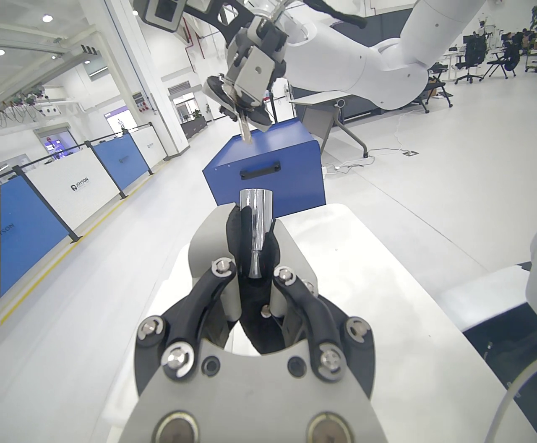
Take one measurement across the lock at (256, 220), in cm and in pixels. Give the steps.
True span ≈ 5.3 cm
Edges: (256, 188), (256, 278)
Apparent span = 278 - 188 = 90 px
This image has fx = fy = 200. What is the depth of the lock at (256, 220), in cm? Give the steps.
Distance = focal length * true span / apparent span = 200 * 5.3 / 90 = 11.8 cm
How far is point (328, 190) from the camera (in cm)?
204.1
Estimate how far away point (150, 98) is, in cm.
480.1
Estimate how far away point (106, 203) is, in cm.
399.6
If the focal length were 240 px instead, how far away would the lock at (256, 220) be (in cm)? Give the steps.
Distance = focal length * true span / apparent span = 240 * 5.3 / 90 = 14.1 cm
